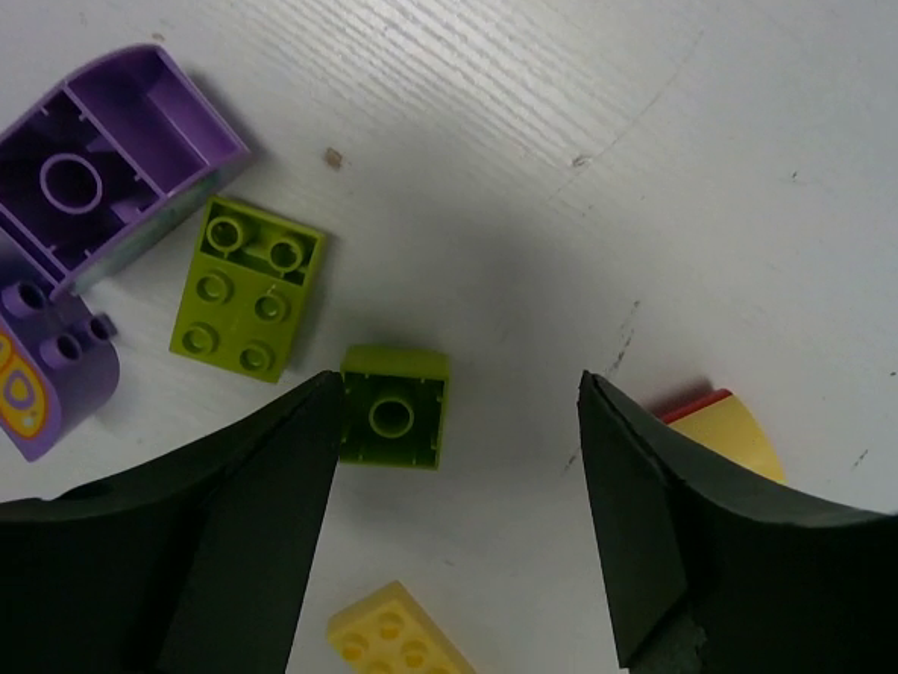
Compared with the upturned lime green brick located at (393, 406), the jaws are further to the right in the image.
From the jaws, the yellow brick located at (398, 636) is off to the left as seen in the photo.
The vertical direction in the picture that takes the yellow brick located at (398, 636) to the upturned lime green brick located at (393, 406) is up.
